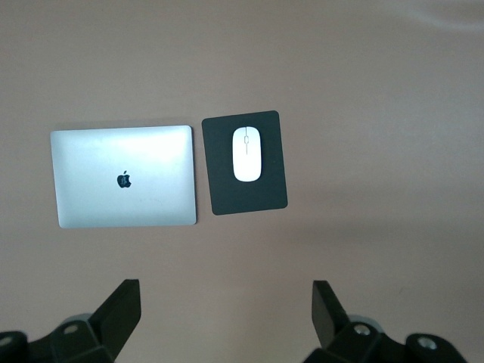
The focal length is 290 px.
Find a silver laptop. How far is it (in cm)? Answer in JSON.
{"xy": [119, 177], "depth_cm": 62.7}
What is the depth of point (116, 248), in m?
0.65
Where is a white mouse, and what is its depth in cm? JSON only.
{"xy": [246, 140], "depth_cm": 60.7}
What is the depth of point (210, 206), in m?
0.64
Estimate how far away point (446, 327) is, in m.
0.66
